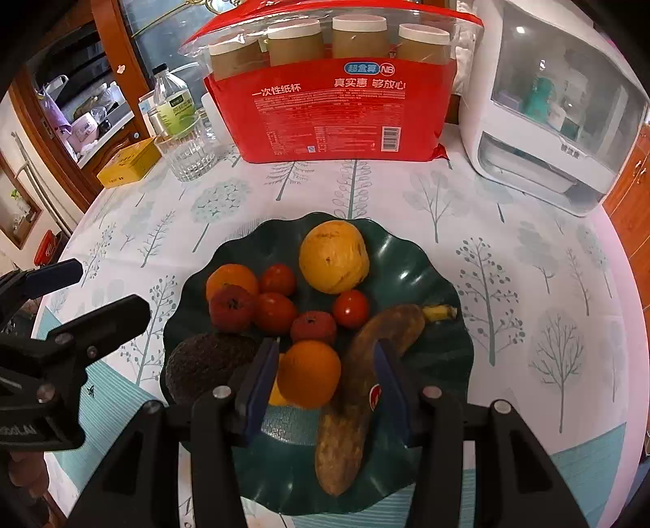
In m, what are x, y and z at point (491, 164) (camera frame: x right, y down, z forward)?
(0.226, -0.157, 0.256)

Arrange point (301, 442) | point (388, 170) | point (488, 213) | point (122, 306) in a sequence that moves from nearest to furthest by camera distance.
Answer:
point (122, 306) → point (301, 442) → point (488, 213) → point (388, 170)

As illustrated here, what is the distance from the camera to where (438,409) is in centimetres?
6.7

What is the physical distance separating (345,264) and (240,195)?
0.198 m

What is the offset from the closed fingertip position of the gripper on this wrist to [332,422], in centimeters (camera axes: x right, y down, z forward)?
(0.3, 4.8, 0.1)

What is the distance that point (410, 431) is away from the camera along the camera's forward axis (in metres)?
0.064

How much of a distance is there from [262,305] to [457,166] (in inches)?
12.17

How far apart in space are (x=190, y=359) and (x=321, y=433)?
0.308ft

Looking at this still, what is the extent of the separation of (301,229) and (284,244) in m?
0.021

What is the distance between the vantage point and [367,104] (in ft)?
0.721

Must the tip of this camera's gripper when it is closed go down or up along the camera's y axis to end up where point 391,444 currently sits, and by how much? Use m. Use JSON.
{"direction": "down", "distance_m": 0.074}

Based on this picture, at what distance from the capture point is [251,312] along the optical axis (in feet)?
0.520

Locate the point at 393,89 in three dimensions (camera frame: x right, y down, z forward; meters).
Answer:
(0.071, -0.198, 0.196)

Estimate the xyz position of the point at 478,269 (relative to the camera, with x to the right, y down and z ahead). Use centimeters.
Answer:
(14.8, -1.0, 20.8)

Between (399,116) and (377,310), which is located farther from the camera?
(399,116)

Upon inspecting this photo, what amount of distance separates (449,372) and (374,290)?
0.287 feet

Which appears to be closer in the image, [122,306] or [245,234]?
[122,306]

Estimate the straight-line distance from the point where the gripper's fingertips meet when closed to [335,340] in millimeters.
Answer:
55

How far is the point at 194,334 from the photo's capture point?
0.189 meters

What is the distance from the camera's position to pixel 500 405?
0.063 m

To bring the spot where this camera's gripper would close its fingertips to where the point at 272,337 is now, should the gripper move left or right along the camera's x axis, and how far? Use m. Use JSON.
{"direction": "left", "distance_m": 0.041}

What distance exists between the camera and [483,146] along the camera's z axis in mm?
235

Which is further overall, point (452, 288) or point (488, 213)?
point (488, 213)

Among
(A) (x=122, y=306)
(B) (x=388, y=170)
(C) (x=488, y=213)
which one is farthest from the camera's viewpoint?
(B) (x=388, y=170)

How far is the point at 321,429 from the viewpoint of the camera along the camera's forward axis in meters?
0.133

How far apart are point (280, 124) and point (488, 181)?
0.283 meters

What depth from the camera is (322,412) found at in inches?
5.44
